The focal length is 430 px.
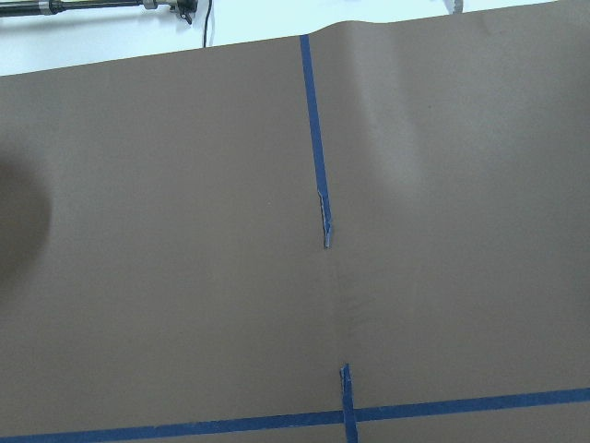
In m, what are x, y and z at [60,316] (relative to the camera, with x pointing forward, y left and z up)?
(0.404, 0.222, -0.087)

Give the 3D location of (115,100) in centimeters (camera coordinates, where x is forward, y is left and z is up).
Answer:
(47.9, 20.1, 13.8)

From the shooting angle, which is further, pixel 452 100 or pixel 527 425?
pixel 452 100

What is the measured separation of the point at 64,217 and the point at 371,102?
1.105ft

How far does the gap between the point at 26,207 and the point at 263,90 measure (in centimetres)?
27.6

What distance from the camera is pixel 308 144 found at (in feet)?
1.441

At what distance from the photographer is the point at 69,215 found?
0.437 m

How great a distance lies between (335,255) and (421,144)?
0.469 ft

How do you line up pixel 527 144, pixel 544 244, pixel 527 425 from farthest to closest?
pixel 527 144
pixel 544 244
pixel 527 425

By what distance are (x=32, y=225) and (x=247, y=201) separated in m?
0.222

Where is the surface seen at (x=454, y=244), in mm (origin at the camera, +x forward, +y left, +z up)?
(393, -145, -18)

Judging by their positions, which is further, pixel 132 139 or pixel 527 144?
pixel 132 139

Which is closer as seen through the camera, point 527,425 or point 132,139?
point 527,425

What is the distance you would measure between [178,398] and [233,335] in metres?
0.070

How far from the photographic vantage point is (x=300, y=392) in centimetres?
36.4

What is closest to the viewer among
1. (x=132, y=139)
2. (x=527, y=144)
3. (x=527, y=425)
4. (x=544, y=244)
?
(x=527, y=425)

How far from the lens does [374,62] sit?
18.14 inches

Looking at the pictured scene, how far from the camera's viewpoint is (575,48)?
1.464ft

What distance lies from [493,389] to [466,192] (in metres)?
0.175

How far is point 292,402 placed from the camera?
14.28 inches

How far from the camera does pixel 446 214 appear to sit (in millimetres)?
403

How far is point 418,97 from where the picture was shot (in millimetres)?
445

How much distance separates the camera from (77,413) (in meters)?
0.374
